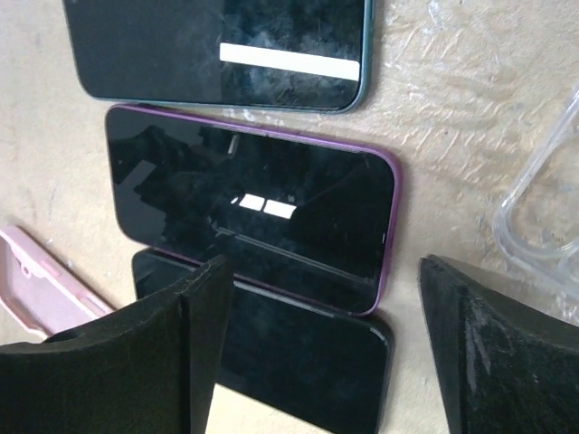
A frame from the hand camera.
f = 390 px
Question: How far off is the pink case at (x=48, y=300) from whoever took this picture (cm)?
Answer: 28 cm

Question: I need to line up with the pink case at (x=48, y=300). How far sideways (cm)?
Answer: left by 20 cm

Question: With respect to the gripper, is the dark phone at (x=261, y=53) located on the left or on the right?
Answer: left

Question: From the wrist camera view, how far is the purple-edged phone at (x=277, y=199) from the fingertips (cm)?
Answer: 3 cm

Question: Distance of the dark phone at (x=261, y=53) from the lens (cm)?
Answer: 15 cm

